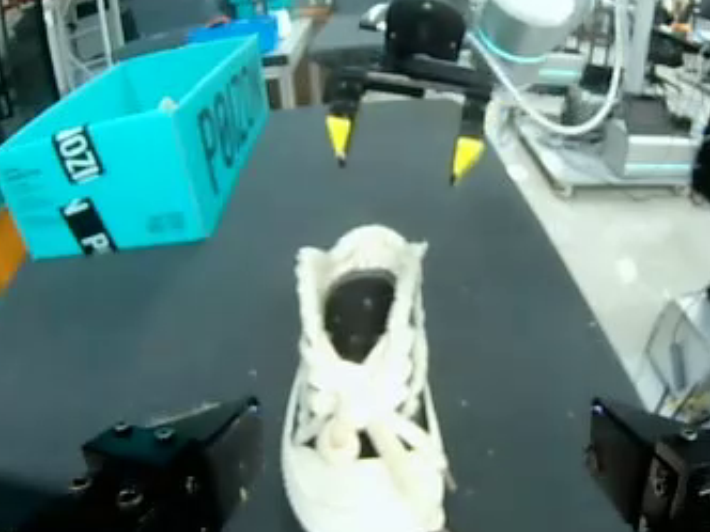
closer to viewer the spot at pixel (167, 362) vs the spot at pixel (589, 289): spot at pixel (167, 362)
nearest pick (the spot at pixel (428, 129), the spot at pixel (131, 45)): spot at pixel (428, 129)
distance the spot at pixel (167, 362) to the spot at pixel (428, 129) (millimeters): 522
which farther the spot at pixel (460, 473) or the spot at pixel (244, 199): spot at pixel (244, 199)
the spot at pixel (563, 278) distance to camera (millimeters): 392
the spot at pixel (460, 473) ↔ the spot at pixel (131, 45) distance (millimeters): 1755
